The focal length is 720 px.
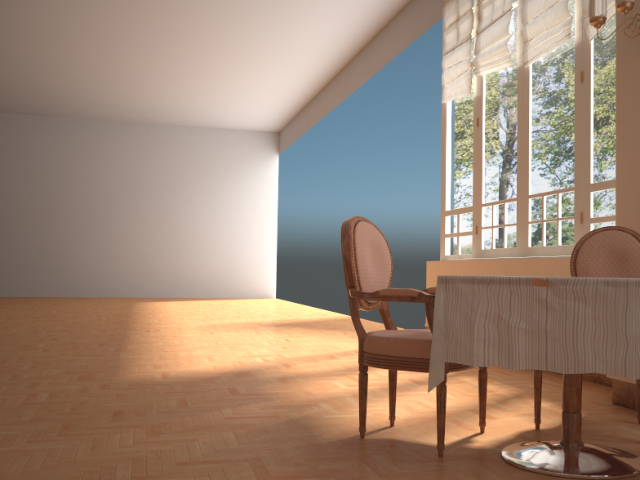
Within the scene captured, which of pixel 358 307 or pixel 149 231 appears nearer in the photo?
pixel 358 307

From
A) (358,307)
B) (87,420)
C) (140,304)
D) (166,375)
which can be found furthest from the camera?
(140,304)

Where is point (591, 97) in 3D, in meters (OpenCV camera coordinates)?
(1.88, -0.98, 4.92)

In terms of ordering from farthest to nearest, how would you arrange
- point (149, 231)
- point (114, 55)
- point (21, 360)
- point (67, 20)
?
point (149, 231) → point (114, 55) → point (67, 20) → point (21, 360)

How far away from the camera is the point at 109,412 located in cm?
348

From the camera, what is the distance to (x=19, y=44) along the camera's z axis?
36.4 ft

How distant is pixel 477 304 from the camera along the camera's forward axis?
8.07 feet

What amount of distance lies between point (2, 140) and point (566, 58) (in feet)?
45.7

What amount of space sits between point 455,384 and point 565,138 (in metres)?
2.07

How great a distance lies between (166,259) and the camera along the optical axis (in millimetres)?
16820

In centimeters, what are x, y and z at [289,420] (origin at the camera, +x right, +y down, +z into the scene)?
(-14, 83, 332)

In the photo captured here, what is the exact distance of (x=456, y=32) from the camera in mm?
7079

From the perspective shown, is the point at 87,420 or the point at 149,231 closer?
the point at 87,420

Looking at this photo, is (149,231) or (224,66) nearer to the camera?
(224,66)

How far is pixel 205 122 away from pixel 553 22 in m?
12.2

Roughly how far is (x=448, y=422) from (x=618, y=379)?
1070 millimetres

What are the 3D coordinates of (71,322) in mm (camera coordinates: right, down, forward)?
(-3065, 1014, 9100)

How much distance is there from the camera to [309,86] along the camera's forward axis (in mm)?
13060

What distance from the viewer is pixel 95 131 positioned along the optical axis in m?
16.6

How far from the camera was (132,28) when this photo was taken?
1017 cm

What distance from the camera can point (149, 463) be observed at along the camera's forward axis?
8.48ft

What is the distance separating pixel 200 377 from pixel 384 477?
2.40 meters

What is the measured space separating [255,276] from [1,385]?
1304 cm
